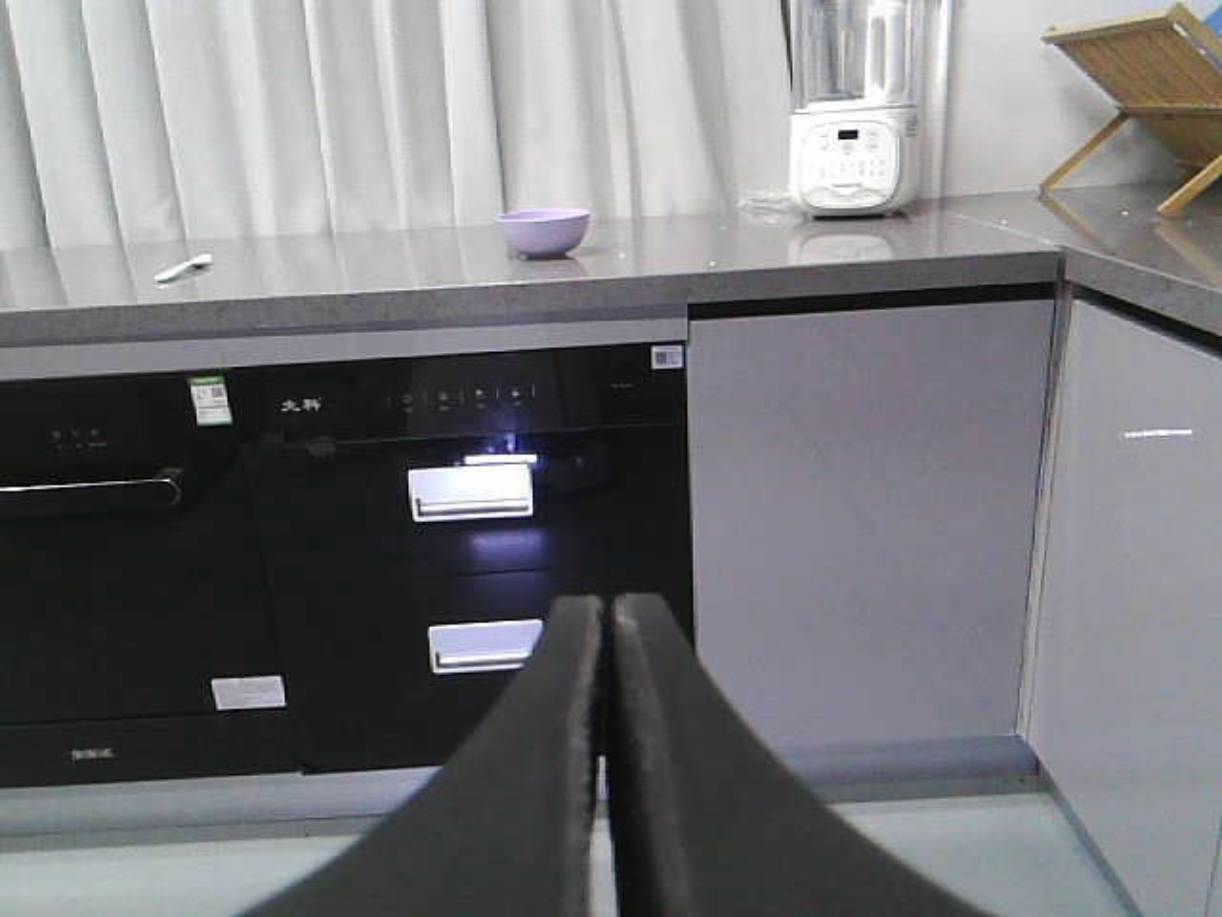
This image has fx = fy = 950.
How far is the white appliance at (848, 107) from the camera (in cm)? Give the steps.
Real size: about 18.4 cm
Opposite edges: (796, 107), (918, 108)
Apparent size = sqrt((918 - 796)^2 + (108 - 107)^2) = 122 px
Depth = focal length * real size / apparent size = 950 * 18.4 / 122 = 143.3 cm
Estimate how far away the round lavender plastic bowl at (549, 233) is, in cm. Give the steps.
Real size: about 11.2 cm
Opposite edges: (503, 233), (583, 233)
Apparent size = 583 - 503 = 80 px
Depth = focal length * real size / apparent size = 950 * 11.2 / 80 = 133.0 cm
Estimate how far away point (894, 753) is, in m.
1.410
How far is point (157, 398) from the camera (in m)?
1.218
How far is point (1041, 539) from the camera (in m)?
1.256
